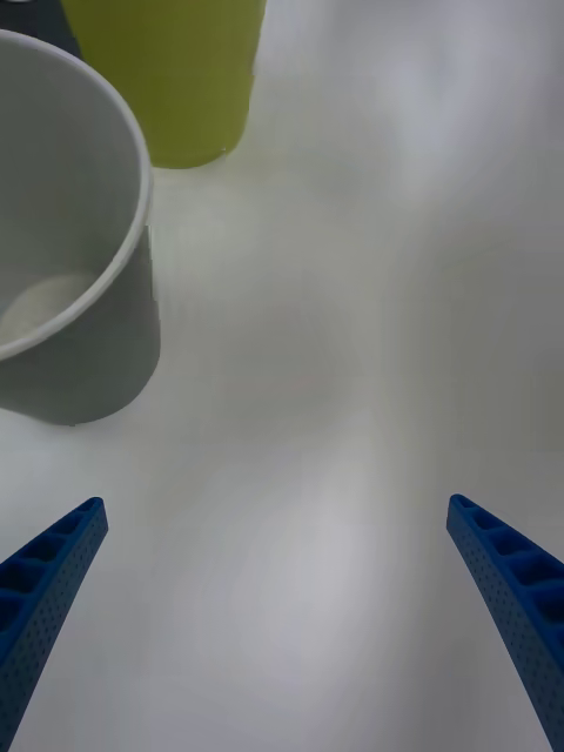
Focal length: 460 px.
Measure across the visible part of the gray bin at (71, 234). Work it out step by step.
Physical size ≈ 27.1 cm
Edges: (80, 61), (80, 423)
Size in pixels = 423 - 61 = 362 px
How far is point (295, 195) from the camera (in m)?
0.535
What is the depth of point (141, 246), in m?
0.251
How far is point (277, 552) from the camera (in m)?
0.413
